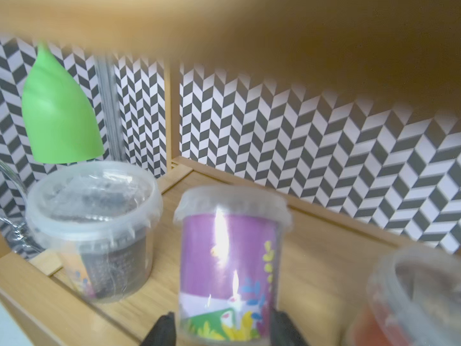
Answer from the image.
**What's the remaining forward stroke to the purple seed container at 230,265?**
0.4 inches forward.

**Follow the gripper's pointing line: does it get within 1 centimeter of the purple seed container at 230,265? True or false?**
false

